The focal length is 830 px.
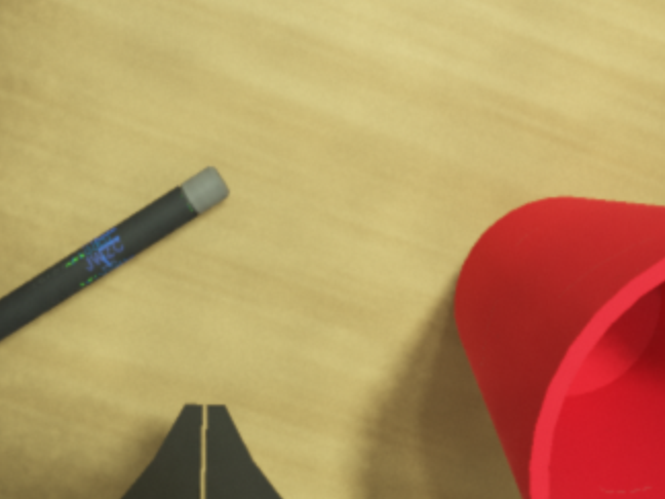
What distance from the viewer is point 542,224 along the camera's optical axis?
19.3 centimetres

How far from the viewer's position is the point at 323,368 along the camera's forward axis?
0.227 metres

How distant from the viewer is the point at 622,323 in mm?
230

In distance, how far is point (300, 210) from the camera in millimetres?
215

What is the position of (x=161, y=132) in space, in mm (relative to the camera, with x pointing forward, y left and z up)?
(205, 43, 30)

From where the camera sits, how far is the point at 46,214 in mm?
207

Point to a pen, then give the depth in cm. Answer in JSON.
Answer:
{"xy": [66, 278], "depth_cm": 20.2}

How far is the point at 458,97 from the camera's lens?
214mm

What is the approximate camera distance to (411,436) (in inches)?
9.23

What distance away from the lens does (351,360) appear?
8.94 inches

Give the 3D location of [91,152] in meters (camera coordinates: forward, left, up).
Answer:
(0.204, 0.061, 0.024)
